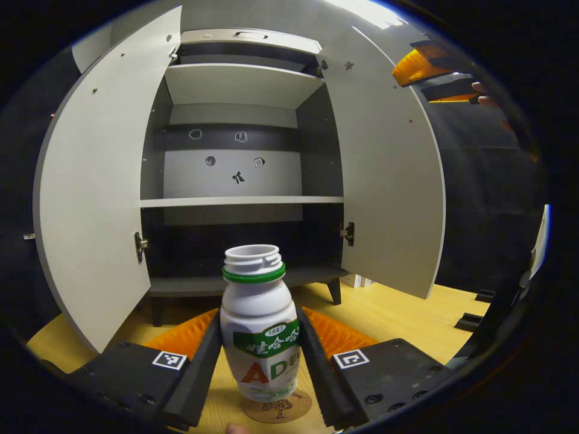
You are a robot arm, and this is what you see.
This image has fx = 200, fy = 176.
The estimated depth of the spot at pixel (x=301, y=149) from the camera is 27.3 in.
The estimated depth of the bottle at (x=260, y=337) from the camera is 3.8 in.
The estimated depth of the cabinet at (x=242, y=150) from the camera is 24.6 in.
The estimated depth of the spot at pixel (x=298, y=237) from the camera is 27.5 in.
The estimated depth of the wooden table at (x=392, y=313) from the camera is 16.6 in.
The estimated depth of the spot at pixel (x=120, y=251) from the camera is 7.9 in.
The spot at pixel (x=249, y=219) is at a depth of 24.6 in.
